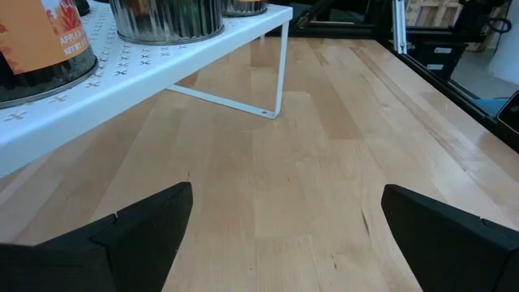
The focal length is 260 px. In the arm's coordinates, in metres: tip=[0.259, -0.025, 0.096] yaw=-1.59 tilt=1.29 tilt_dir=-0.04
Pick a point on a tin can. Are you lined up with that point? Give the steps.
Tin can: at (156, 21)
Where the gripper would land if lowered straight down: below the picture
Gap right in the picture ≈ -0.077 m
Gap up in the picture ≈ 0.099 m
Picture right, in the arm's axes = (cos(yaw), sin(yaw)) = (cos(-1.59), sin(-1.59)) = (-0.019, -1.000)
Picture up, in the arm's axes = (-sin(yaw), cos(yaw)) = (1.000, -0.019)
Move = gap right * picture right + gap up * picture up = -0.077 * (-0.019, -1.000) + 0.099 * (1.000, -0.019) = (0.100, 0.075) m
Goal = tip + move = (0.259, -0.025) + (0.100, 0.075) = (0.359, 0.050) m
Length of the move = sqrt(0.100^2 + 0.075^2) = 0.125 m
Lined up (within 0.02 m)? 0.125 >= 0.02, so no
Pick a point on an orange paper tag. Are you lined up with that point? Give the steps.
Orange paper tag: at (44, 39)
Where the gripper would land if lowered straight down: below the picture
Gap right in the picture ≈ -0.098 m
Gap up in the picture ≈ 0.030 m
Picture right, in the arm's axes = (cos(yaw), sin(yaw)) = (cos(-1.59), sin(-1.59)) = (-0.019, -1.000)
Picture up, in the arm's axes = (-sin(yaw), cos(yaw)) = (1.000, -0.019)
Move = gap right * picture right + gap up * picture up = -0.098 * (-0.019, -1.000) + 0.030 * (1.000, -0.019) = (0.032, 0.097) m
Goal = tip + move = (0.259, -0.025) + (0.032, 0.097) = (0.291, 0.072) m
Length of the move = sqrt(0.032^2 + 0.097^2) = 0.102 m
Lined up (within 0.02 m)? 0.102 >= 0.02, so no
